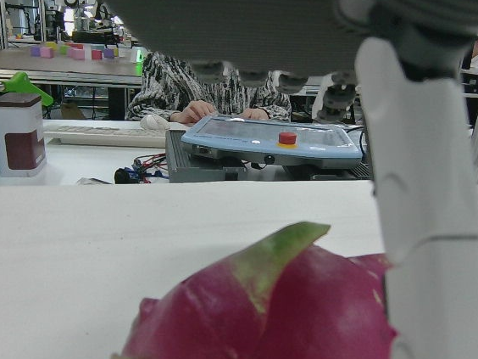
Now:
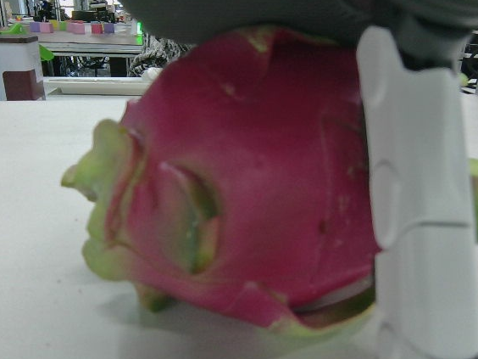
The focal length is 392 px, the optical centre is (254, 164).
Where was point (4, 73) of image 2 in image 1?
[6, 135]
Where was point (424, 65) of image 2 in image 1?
on the gripper
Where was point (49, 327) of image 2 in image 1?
out of view
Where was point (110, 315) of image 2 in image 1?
out of view
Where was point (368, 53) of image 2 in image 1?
out of view
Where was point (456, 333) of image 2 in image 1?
out of view
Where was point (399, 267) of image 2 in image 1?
out of view
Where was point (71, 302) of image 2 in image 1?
out of view
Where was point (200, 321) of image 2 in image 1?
out of view
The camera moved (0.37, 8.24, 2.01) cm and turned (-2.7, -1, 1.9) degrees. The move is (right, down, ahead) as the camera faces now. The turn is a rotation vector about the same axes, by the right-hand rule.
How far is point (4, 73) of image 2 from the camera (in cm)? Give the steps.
Match in image 1: (6, 135)
Lens distortion: small
Corrected for the turn = (6, 135) rotated by (2.7, 1, -1.9) degrees = (13, 125)
Parallax in y = 125 - 73 = 52 px
Pixels from centre = 125 - 164 = -39 px
Depth = (focal length * move down - pixels from centre * move ahead) / parallax = (392 * 8.24 - (-39) * 2.01) / 52 = (3230.08 - (-78.39)) / 52 = 3308.47 / 52 = 63.6 cm
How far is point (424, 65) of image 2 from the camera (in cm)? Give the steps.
Match in image 1: it moves with the camera, so can't triangulate
Depth by eye ≈ 7.0 cm
